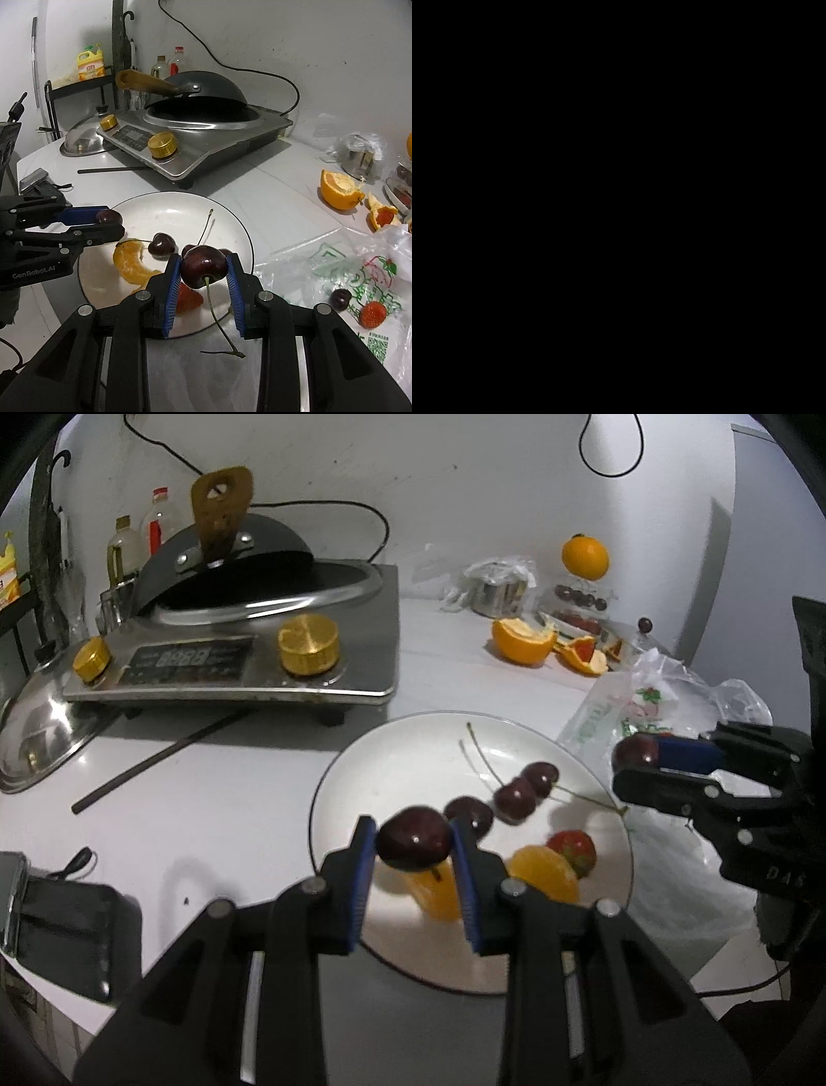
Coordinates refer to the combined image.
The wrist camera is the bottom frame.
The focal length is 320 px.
**Question:** Check whether the width of the dark cherry at (414,839) is under 6 centimetres.
**Answer:** yes

